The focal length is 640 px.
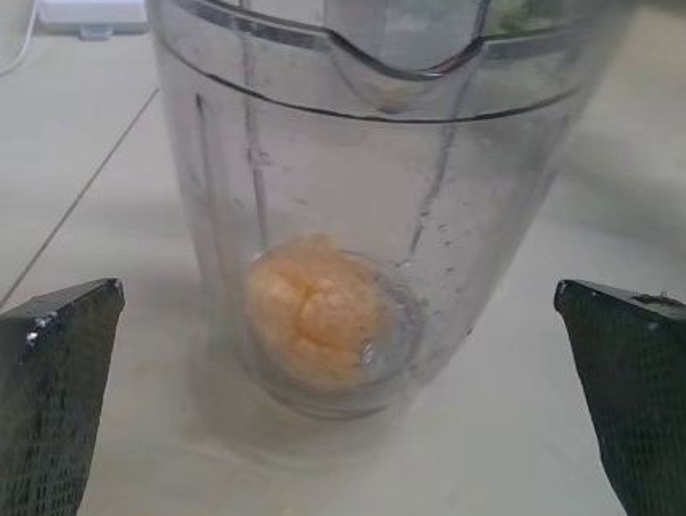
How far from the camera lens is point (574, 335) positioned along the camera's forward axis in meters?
0.10

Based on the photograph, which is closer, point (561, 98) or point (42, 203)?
point (561, 98)

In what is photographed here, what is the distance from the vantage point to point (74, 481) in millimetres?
75

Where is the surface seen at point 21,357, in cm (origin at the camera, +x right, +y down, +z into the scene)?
(-3.4, 1.0, 6.3)

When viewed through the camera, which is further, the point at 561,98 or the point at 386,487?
the point at 386,487

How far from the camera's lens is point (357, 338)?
212 millimetres

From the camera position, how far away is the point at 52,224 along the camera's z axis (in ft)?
1.05

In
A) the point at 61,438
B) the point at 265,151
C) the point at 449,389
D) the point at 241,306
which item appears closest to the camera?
the point at 61,438

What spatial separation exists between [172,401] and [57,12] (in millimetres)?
341

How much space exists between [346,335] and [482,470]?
3.31 inches

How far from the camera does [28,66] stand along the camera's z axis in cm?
42.6

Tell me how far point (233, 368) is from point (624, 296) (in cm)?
20.1

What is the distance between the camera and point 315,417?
10.07 inches

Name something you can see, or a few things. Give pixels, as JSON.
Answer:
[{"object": "blender jar", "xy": [371, 137]}]

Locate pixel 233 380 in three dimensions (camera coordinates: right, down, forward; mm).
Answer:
(-47, 52, 265)

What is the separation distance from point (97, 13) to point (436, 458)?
0.40 metres

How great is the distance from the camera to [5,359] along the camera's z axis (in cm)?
6.3

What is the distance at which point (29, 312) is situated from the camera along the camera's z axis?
73 millimetres
